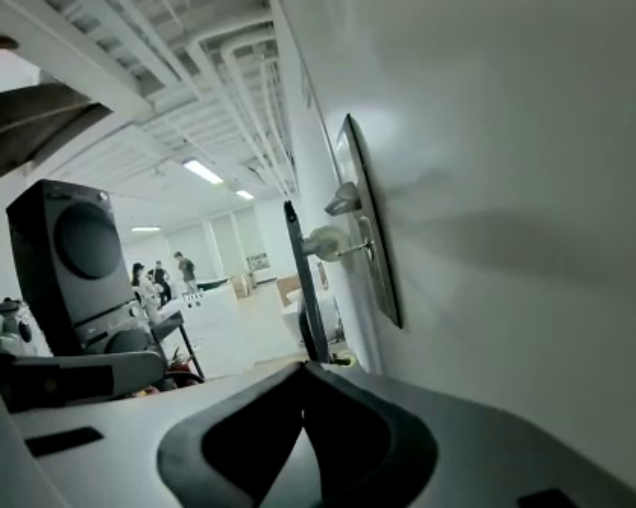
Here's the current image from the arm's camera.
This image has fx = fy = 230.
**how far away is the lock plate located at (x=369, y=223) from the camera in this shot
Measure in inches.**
The depth is 12.8 in.

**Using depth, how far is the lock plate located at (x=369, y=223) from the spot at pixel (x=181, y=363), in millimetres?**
1431 mm or so.

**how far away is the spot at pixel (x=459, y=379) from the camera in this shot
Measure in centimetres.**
Depth: 19.6 cm.

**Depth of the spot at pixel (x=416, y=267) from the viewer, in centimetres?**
The spot at pixel (x=416, y=267) sits about 24.6 cm away.

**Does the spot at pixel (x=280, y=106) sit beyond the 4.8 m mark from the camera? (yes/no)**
no

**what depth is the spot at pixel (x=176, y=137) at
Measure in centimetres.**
Looks like 231.9 cm.

